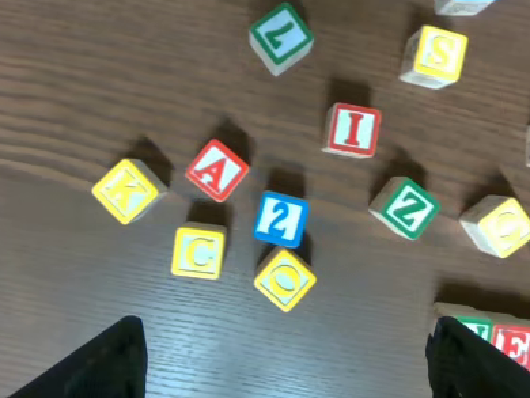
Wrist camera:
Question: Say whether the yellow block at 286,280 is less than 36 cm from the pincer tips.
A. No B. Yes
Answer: B

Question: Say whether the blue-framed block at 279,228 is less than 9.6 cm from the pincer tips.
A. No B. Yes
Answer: A

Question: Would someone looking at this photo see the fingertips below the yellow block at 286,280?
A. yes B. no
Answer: A

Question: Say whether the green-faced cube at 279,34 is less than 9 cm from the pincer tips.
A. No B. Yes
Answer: A

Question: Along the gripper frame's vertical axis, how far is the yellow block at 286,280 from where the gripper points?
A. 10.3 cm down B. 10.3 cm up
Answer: A

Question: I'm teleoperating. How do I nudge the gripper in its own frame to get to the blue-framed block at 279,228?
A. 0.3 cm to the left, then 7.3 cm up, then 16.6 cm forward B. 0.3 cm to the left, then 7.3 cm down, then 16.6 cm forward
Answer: B

